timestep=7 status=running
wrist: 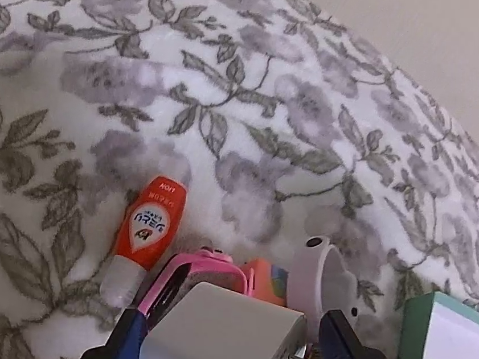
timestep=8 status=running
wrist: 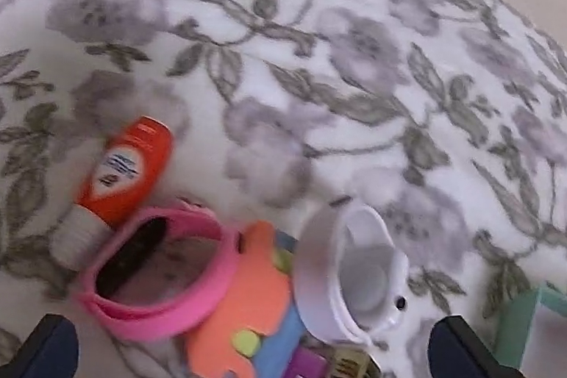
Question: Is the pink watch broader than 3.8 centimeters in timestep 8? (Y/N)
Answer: Y.

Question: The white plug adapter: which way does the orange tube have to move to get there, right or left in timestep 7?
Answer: Right.

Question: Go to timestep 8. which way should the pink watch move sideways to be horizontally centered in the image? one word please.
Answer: Right.

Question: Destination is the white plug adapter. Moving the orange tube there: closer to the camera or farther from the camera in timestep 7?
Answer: Closer.

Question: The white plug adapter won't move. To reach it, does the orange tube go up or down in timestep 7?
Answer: Down.

